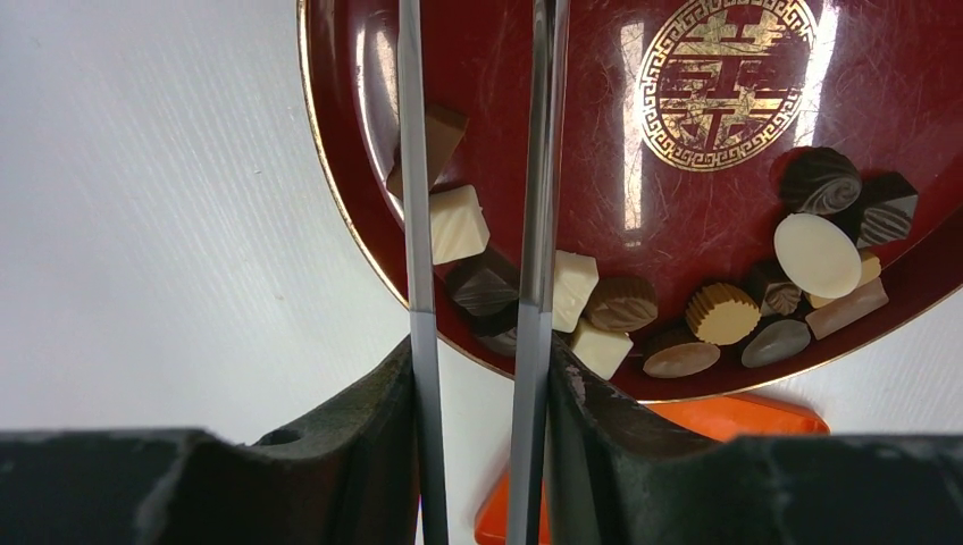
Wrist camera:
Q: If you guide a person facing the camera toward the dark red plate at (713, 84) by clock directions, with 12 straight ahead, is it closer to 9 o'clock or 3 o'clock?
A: 9 o'clock.
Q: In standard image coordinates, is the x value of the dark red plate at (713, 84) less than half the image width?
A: No.
